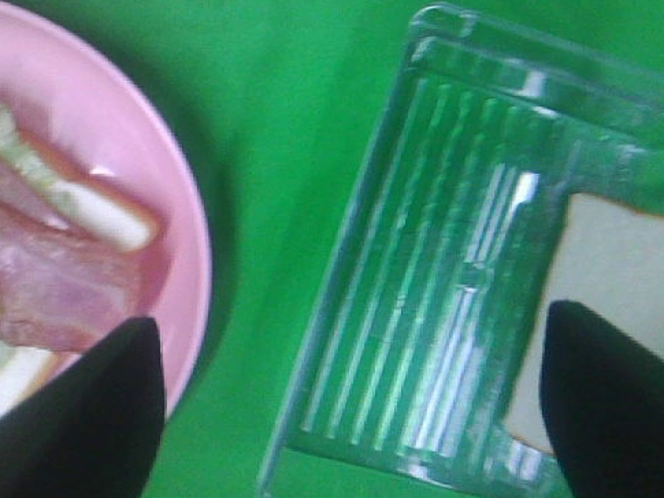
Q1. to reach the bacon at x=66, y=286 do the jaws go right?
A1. no

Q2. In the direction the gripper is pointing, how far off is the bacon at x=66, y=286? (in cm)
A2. 12.4 cm

